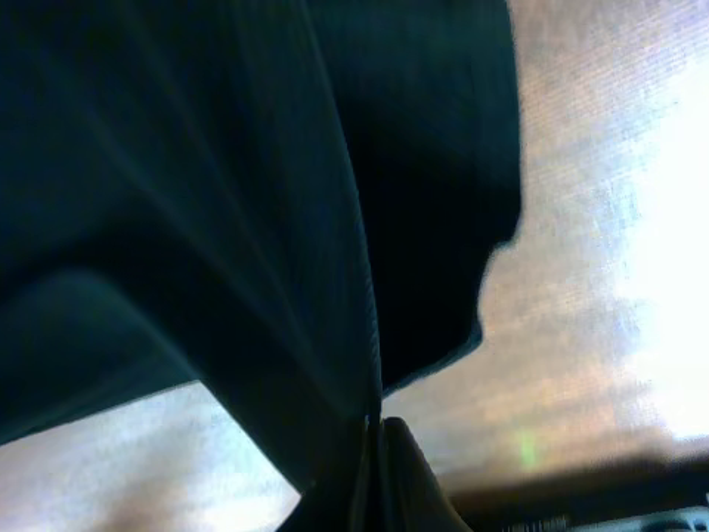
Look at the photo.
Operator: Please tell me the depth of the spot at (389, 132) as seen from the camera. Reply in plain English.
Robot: Depth: 8.6 inches.
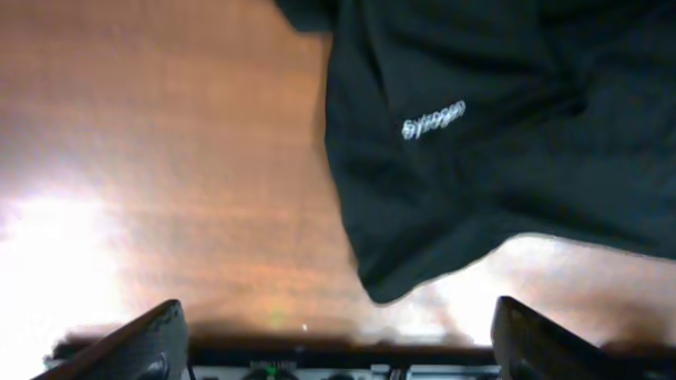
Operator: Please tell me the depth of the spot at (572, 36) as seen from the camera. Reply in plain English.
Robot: Depth: 10.8 inches.
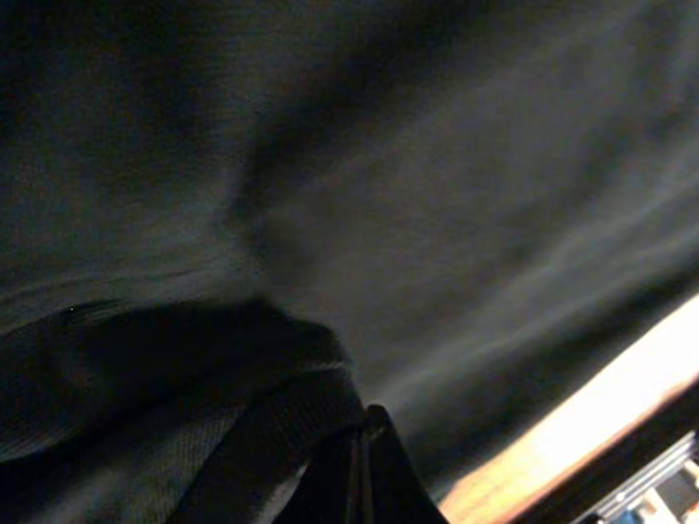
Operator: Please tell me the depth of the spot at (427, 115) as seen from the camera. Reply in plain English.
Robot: Depth: 4.1 inches.
